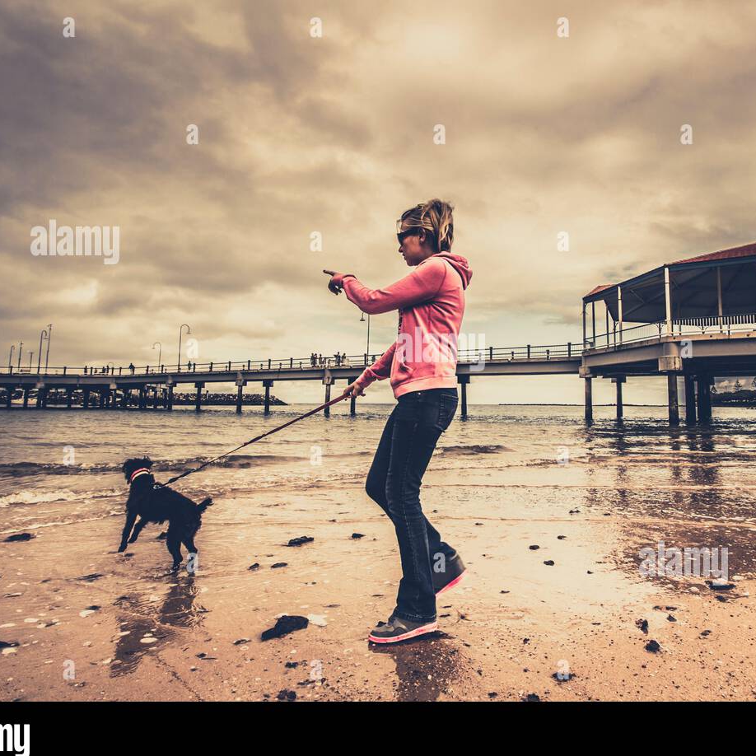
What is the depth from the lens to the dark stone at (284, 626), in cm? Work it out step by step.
Edge pixels: (260, 638), (308, 618)
Actual size across the view ≈ 25.2 cm
Apparent size = sqrt((308 - 260)^2 + (638 - 618)^2) = 52 px
Focal length ≈ 470 px
Distance from the camera = focal length * actual size / apparent size = 470 * 25.2 / 52 = 227.8 cm
